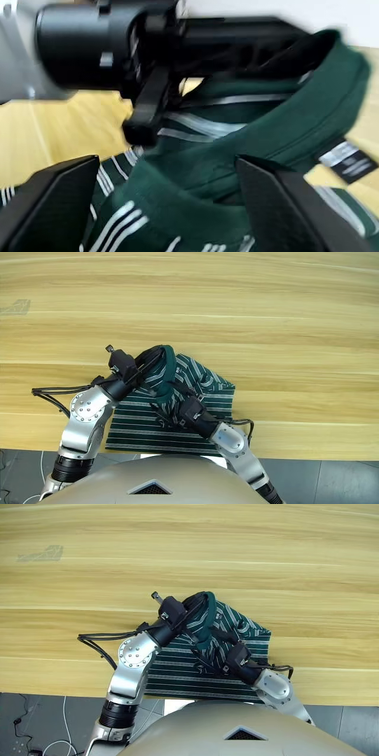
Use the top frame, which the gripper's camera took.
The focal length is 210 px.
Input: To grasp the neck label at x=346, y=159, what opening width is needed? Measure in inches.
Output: 0.7in
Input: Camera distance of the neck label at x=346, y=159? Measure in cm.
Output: 9.3cm
